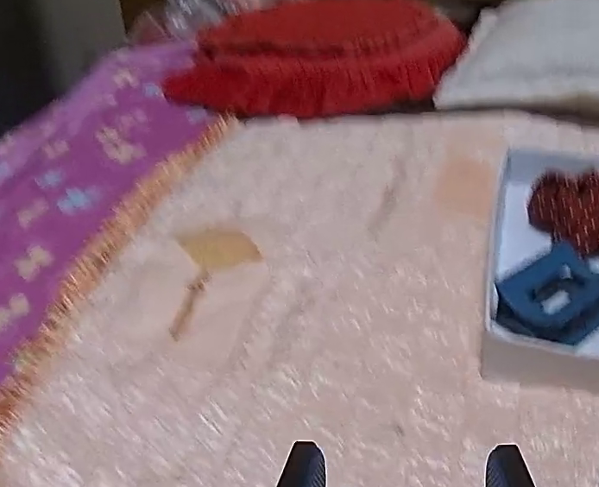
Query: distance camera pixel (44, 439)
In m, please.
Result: About 0.262 m
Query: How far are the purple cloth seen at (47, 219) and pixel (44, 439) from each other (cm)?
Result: About 26.8 cm
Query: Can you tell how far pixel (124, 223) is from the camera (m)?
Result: About 0.436 m
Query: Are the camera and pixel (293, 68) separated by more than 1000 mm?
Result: No
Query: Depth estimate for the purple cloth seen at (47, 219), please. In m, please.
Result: About 0.475 m
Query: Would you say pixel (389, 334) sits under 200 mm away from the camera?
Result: No
